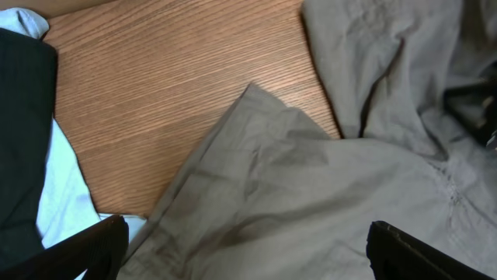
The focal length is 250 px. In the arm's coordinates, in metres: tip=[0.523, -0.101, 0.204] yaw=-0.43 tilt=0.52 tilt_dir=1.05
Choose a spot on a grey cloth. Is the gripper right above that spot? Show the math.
Grey cloth: pixel (280, 191)
Where the gripper would land: (238, 180)
Offset right in the image ≈ 0.050 m
Offset up in the image ≈ -0.013 m
Image right, in the arm's axes = (cos(yaw), sin(yaw)) = (cos(-0.43), sin(-0.43)) = (0.909, -0.417)
Image up, in the arm's axes = (-sin(yaw), cos(yaw)) = (0.417, 0.909)
Move = offset right · image right + offset up · image up = 0.050 · (0.909, -0.417) + (-0.013) · (0.417, 0.909) = (0.040, -0.033) m
Target = tip + move = (0.523, -0.101) + (0.040, -0.033) = (0.563, -0.134) m
Length of the move = √(0.040² + (-0.033)²) = 0.052 m
Lined up (within 0.02 m)? 0.052 ≥ 0.02, so no
